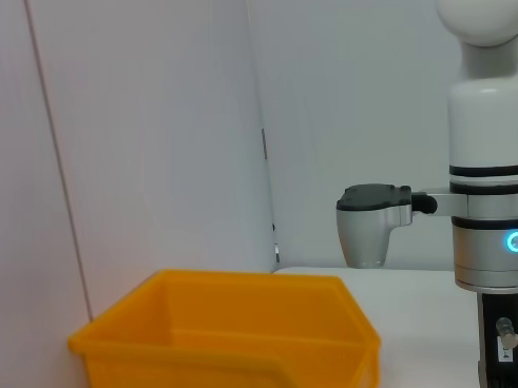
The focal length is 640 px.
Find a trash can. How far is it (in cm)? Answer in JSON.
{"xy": [228, 342], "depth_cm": 61.0}
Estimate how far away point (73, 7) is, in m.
0.510
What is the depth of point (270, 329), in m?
0.597
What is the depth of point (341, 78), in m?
0.836
